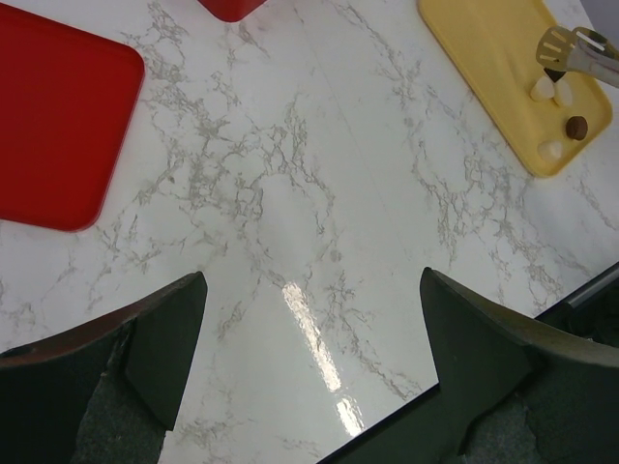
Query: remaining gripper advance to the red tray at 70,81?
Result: Approx. 24.3 cm.
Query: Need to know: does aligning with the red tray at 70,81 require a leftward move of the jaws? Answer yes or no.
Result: Yes.
